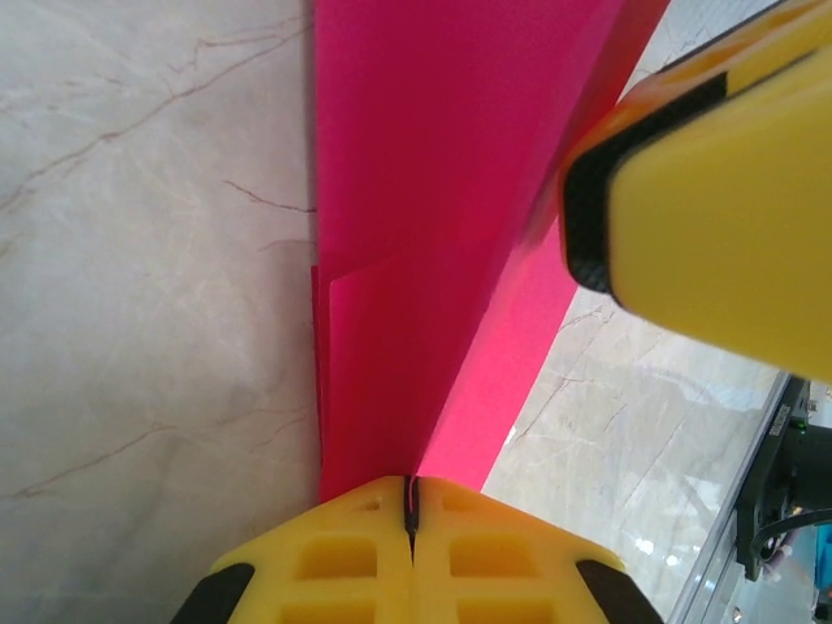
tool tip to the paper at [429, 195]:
2.2 inches
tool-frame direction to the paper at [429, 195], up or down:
up
